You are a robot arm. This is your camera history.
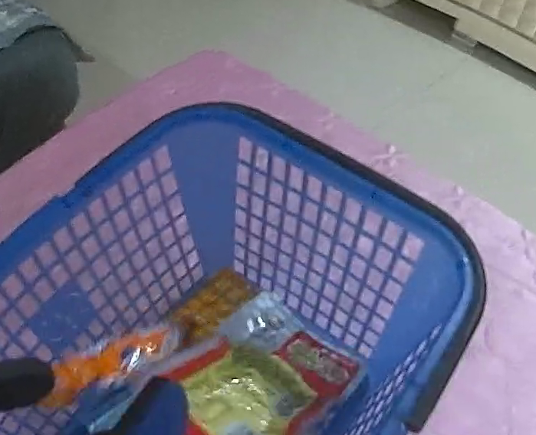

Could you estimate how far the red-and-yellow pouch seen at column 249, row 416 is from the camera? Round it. 21 centimeters
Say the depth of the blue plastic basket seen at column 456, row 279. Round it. 18 centimeters
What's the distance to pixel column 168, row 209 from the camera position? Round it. 26 centimeters
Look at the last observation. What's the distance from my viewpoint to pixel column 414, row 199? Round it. 20 centimeters
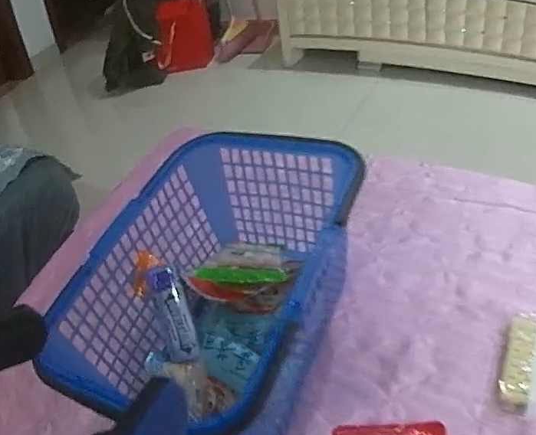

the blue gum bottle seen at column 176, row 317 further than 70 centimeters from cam no
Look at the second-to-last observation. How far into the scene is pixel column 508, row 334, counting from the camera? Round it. 28 centimeters
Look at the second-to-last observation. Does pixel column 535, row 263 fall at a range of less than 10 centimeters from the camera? no
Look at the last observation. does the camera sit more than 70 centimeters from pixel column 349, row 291 no
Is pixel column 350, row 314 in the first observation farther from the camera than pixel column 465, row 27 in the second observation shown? no
